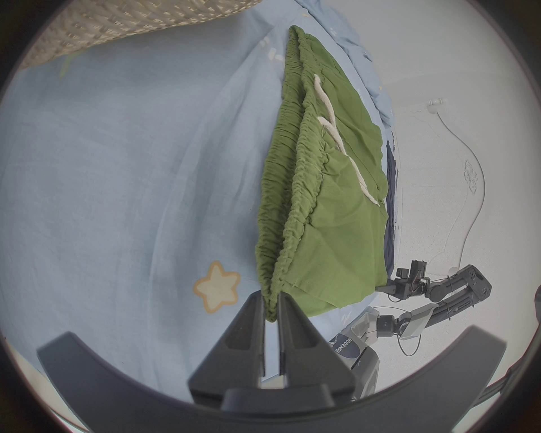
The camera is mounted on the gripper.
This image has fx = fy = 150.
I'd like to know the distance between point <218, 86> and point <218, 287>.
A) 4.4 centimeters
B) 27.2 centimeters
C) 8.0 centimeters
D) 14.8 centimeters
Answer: D
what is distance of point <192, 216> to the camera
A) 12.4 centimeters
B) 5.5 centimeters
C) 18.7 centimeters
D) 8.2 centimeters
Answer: D
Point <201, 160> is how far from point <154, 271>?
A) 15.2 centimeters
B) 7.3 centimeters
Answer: B
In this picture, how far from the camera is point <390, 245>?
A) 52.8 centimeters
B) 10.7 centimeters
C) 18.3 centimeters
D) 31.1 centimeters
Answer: A
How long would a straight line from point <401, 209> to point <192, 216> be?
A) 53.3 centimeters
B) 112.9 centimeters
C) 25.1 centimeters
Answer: B
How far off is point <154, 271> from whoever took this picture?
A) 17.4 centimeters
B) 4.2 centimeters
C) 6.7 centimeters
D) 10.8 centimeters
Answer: C
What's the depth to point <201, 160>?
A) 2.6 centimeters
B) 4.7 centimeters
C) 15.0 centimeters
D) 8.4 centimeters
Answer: D
